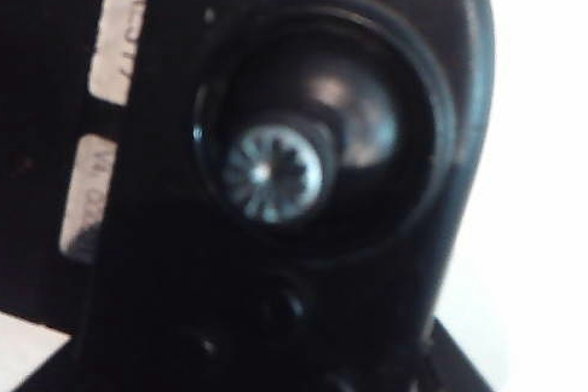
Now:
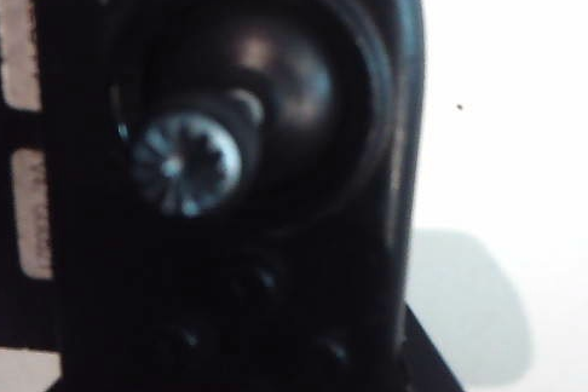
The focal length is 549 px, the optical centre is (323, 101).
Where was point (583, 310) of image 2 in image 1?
out of view
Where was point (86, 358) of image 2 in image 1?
on the gripper
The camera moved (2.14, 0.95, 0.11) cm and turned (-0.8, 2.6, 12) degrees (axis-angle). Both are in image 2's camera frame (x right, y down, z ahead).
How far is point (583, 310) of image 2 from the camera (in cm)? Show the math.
In image 1: out of view, so can't triangulate
Depth ≈ 11.3 cm
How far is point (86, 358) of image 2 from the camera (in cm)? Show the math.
In image 1: it moves with the camera, so can't triangulate
Depth ≈ 7.5 cm
